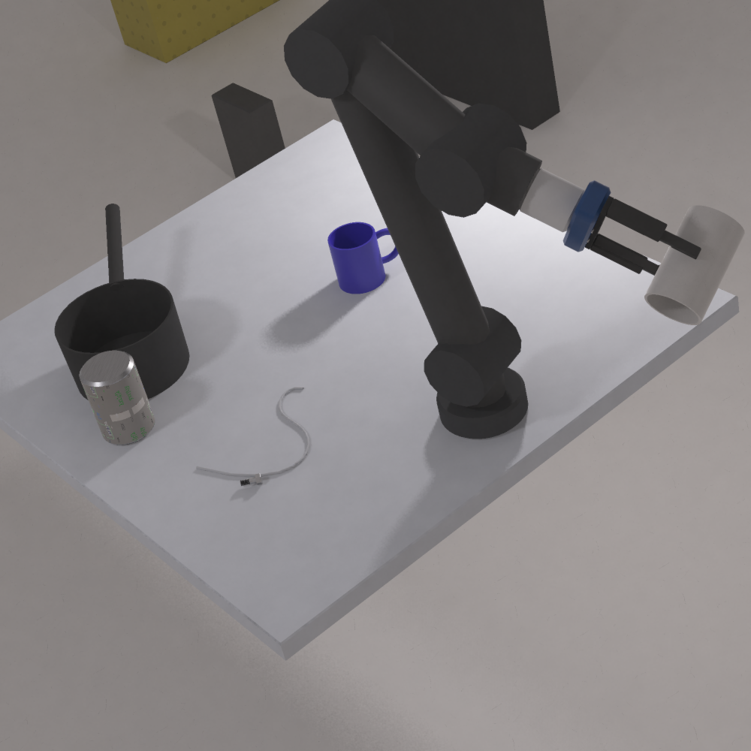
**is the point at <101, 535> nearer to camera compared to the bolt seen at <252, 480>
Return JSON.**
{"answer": false}

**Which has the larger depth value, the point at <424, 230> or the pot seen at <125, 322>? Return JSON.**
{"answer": "pot seen at <125, 322>"}

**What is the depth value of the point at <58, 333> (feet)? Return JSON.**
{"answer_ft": 7.7}

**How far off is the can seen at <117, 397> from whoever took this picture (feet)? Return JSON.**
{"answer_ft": 7.2}

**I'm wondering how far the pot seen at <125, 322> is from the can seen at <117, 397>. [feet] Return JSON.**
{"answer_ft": 0.8}

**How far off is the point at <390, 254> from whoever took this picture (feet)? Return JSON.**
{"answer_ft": 8.0}

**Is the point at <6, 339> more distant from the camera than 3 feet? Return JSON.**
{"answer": true}

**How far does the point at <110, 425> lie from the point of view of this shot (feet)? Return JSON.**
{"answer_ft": 7.3}

